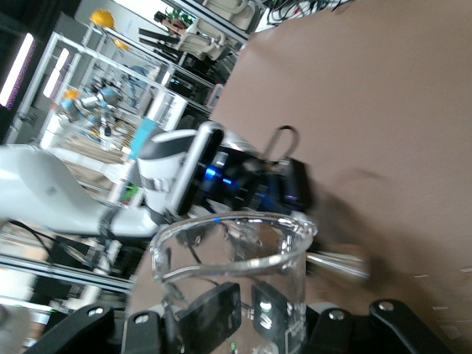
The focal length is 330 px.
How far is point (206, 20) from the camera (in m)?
1.230
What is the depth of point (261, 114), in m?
0.866
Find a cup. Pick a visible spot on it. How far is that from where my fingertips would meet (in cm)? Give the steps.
Where the fingertips would meet: pixel (248, 284), depth ~ 16.4 cm
Cup: pixel (230, 269), depth ~ 9.5 cm
Forward = object depth - fingertip depth = 9.5 - 16.4 = -6.9 cm
Right of the fingertips ~ -0.1 cm
Down from the fingertips ~ -2.9 cm
Distance = sqrt(forward**2 + right**2 + down**2) = sqrt((-6.9)**2 + (-0.1)**2 + (-2.9)**2) = 7.5 cm
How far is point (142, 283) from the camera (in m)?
1.248
